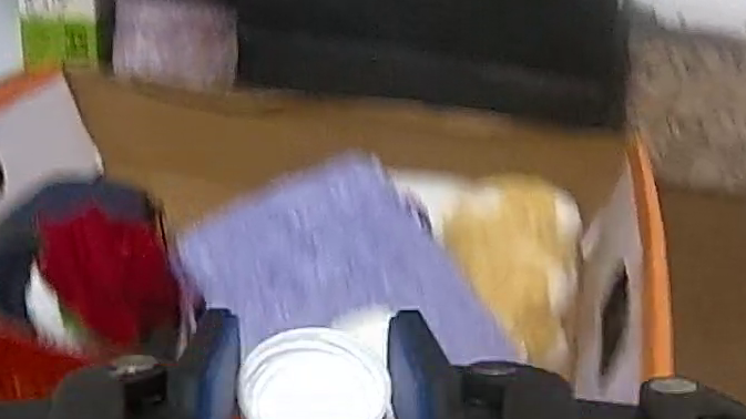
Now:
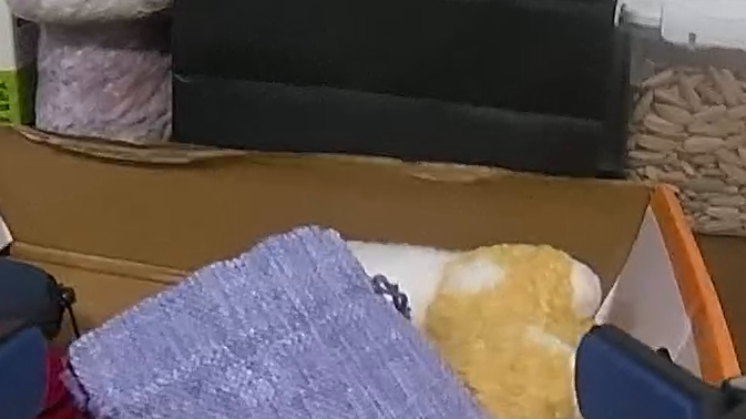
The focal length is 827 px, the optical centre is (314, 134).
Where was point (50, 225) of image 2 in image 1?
[139, 153]
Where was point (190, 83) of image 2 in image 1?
[252, 36]
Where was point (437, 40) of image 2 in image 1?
[466, 10]
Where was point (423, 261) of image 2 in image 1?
[442, 190]
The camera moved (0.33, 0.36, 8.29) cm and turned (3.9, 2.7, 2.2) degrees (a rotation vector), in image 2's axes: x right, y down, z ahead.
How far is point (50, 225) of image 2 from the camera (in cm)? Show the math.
Match in image 1: (139, 153)
Lens distortion: too large to triangulate
Depth by eye: about 38.8 cm
